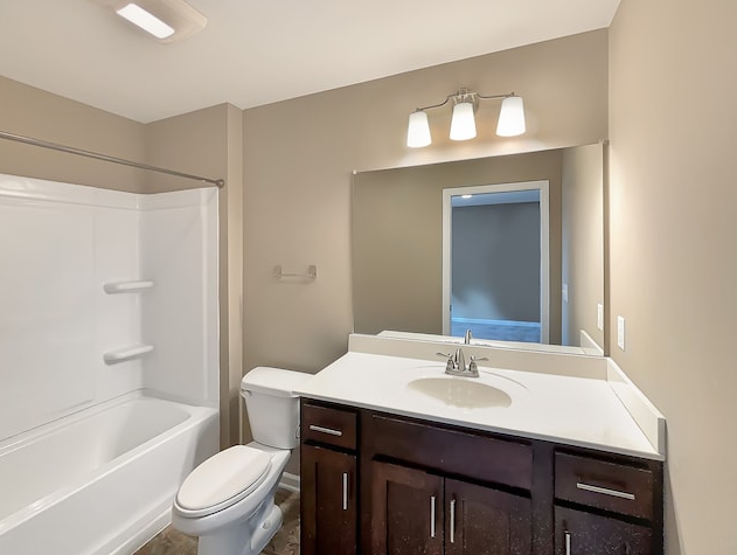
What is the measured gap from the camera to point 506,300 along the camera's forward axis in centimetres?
167

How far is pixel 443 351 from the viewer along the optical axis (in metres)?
1.77

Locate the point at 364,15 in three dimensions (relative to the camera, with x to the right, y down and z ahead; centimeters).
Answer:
(-1, -107, 142)

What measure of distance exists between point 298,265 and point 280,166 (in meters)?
0.63

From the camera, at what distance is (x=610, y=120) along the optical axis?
57.0 inches

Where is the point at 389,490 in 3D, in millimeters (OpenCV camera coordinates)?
(79, 796, 1301)

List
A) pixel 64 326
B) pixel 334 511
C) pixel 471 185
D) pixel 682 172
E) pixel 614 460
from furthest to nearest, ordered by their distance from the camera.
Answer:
pixel 64 326 → pixel 471 185 → pixel 334 511 → pixel 614 460 → pixel 682 172

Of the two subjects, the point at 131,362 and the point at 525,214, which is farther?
the point at 131,362

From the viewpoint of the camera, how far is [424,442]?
124 centimetres

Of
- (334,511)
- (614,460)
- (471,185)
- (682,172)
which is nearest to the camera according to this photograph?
(682,172)

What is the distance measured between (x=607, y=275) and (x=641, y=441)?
27.0 inches

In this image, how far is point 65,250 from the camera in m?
2.03

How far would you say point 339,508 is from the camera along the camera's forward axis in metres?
1.38

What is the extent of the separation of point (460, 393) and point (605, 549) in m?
0.68

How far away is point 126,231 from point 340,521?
7.28ft

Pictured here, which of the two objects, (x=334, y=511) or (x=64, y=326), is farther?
(x=64, y=326)

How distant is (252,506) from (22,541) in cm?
83

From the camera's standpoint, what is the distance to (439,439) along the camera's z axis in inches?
48.1

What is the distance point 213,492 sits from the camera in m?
1.46

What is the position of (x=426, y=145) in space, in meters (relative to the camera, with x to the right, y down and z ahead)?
(0.30, -0.67, 1.76)

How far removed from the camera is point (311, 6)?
136cm

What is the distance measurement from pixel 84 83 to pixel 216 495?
2256 millimetres

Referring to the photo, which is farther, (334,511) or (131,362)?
(131,362)
